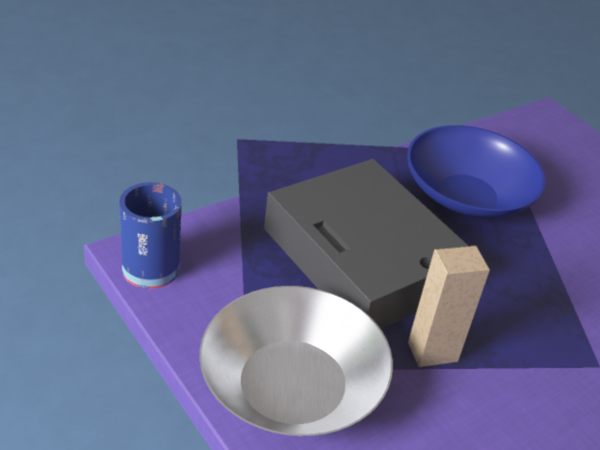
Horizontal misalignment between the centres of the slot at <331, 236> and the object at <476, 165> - 9.2 inches
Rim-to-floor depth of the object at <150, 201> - 3.4 inches
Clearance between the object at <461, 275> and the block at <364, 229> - 1.1 inches
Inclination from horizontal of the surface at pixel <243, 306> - 50°
